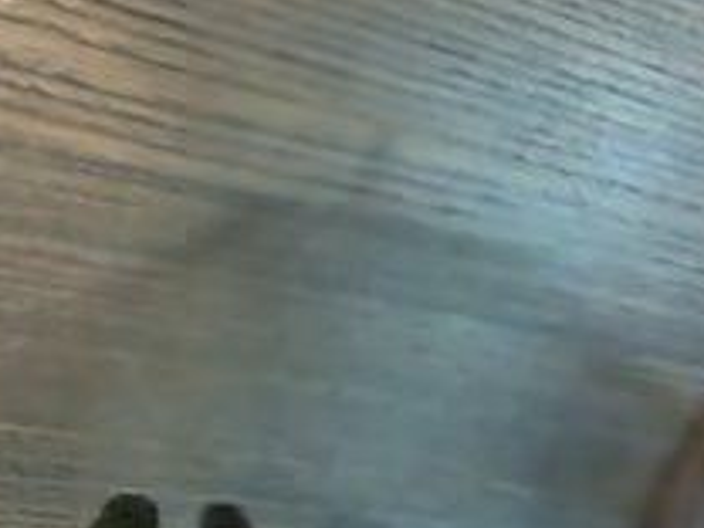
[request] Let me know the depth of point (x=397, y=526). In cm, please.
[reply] Approximately 21.1 centimetres
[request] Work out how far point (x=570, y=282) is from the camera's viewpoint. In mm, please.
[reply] Approximately 209 millimetres
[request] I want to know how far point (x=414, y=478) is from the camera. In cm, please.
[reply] Approximately 20.9 centimetres
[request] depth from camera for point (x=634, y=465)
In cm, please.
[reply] Approximately 23.3 centimetres
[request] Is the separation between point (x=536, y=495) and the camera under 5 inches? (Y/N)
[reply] N
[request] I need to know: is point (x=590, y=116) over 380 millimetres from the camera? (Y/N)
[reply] N
